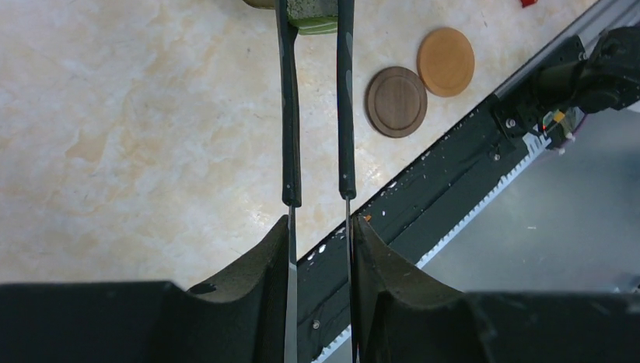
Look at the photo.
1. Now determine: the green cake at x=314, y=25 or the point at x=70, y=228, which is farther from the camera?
point at x=70, y=228
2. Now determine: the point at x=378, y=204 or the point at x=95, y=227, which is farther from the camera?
point at x=378, y=204
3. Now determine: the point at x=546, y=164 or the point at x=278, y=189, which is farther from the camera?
point at x=546, y=164
